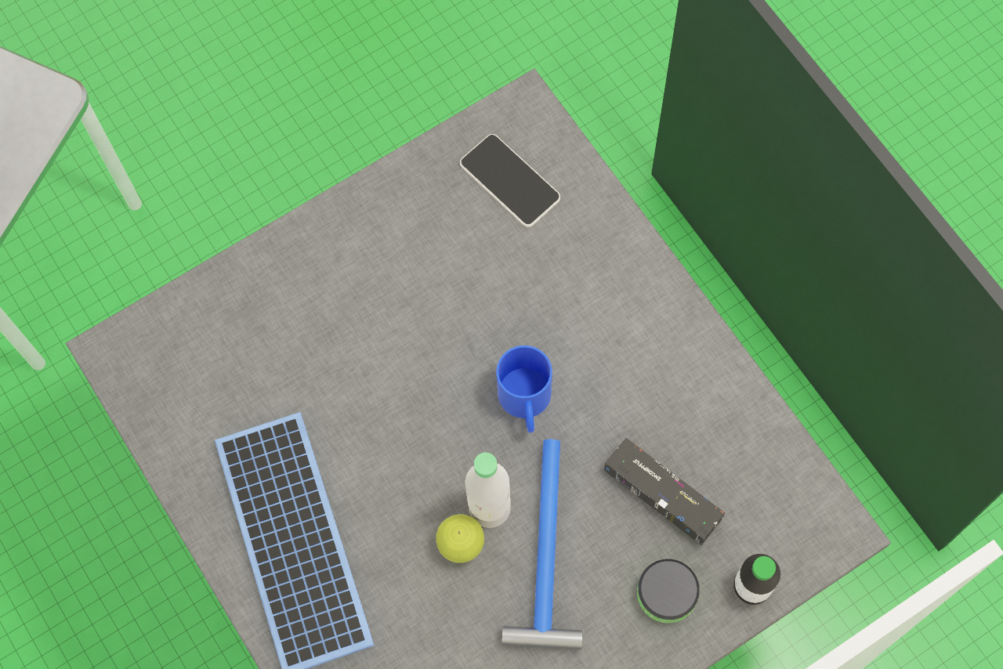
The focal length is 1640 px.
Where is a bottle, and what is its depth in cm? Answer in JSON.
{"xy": [757, 579], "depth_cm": 220.0}
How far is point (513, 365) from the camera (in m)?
2.393
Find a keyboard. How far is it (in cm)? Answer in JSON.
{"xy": [293, 544], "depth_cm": 232.0}
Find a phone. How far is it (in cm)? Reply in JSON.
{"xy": [510, 180], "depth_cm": 251.7}
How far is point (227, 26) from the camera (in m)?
3.477
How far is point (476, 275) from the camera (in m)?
2.472
